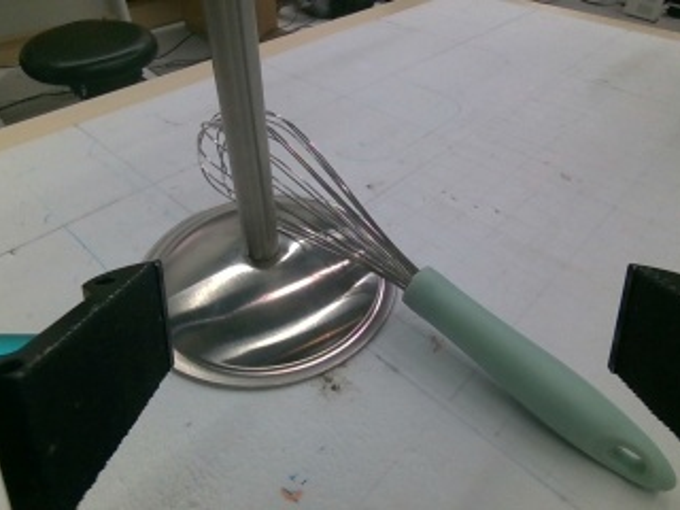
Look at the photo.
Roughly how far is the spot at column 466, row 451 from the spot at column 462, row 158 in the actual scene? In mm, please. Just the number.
233
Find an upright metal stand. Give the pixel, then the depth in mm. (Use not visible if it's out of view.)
column 260, row 304, 244 millimetres
